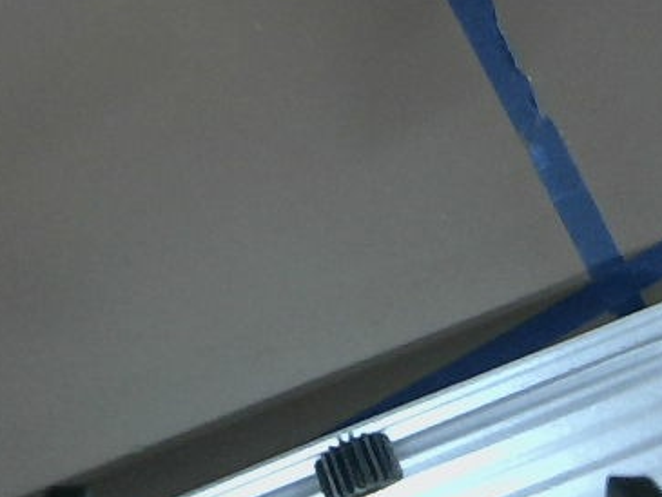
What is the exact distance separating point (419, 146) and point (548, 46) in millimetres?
42

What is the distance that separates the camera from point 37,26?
0.670 ft

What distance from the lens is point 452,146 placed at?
0.731 ft

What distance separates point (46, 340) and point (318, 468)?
81 mm

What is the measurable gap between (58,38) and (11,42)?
1.2 centimetres

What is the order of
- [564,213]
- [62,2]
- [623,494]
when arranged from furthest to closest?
[564,213] > [62,2] > [623,494]

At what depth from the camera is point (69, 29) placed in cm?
20.5

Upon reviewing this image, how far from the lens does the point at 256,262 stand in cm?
22.4

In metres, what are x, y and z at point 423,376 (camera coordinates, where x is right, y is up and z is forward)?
(0.025, -0.035, 0.238)

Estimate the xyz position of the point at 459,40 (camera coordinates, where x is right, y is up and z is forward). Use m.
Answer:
(0.033, 0.054, 0.217)

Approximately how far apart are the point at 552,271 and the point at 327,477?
82mm

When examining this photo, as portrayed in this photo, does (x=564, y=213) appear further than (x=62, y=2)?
Yes

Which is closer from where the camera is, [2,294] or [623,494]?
[623,494]

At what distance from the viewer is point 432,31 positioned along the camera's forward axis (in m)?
0.215

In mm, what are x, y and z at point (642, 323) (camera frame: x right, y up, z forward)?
(81, -19, 226)

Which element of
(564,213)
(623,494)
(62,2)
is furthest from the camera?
(564,213)

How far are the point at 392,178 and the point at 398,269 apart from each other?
0.081 ft

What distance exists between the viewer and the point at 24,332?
0.729 feet

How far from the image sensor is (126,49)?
208mm

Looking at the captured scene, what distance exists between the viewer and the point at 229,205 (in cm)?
22.0

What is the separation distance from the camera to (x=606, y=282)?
237 mm

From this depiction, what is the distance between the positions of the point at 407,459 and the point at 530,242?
69mm

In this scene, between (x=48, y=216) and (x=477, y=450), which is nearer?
(x=48, y=216)
